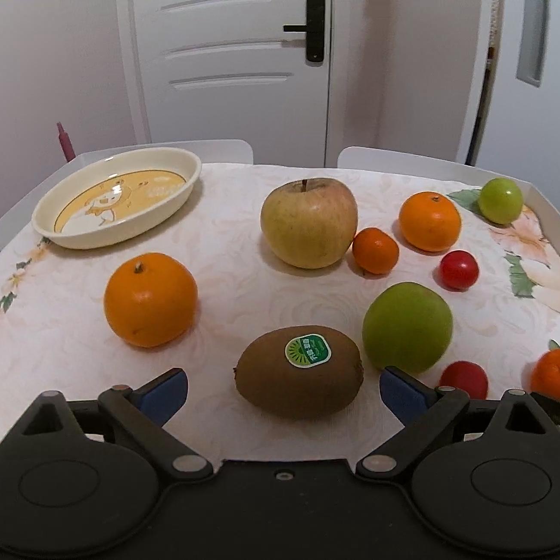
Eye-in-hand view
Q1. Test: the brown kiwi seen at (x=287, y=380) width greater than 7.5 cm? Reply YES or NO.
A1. NO

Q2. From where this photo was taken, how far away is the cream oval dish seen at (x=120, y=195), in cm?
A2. approx. 32.7 cm

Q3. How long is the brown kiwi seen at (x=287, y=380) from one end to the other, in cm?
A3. approx. 6.4 cm

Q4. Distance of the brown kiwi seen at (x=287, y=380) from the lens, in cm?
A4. approx. 14.2 cm

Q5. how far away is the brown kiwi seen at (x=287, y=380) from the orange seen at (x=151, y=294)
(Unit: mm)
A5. approx. 88 mm

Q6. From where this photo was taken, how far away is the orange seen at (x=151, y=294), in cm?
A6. approx. 16.6 cm

